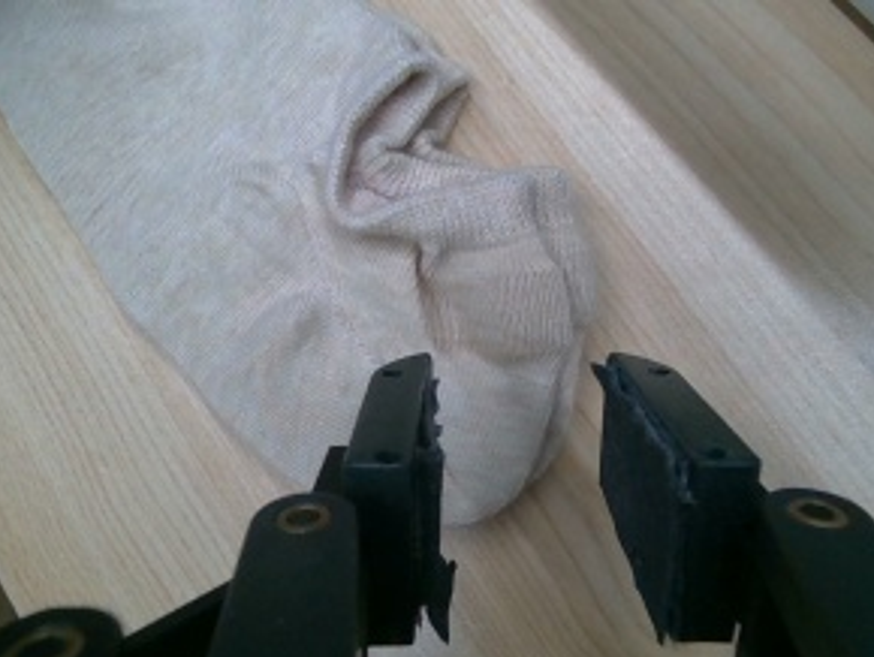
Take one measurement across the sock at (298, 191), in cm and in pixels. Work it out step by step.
Actual size ≈ 9.3 cm
Endpoints: (143, 331), (448, 57)
Apparent size = sqrt((448 - 143)^2 + (331 - 57)^2) = 410 px
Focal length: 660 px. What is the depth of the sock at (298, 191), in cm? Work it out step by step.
Distance from the camera = focal length * actual size / apparent size = 660 * 9.3 / 410 = 15.0 cm
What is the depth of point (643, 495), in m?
0.082
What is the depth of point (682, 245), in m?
0.135
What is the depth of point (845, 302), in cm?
12.9
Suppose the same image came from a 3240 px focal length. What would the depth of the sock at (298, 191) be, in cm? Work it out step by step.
Distance from the camera = focal length * actual size / apparent size = 3240 * 9.3 / 410 = 73.5 cm
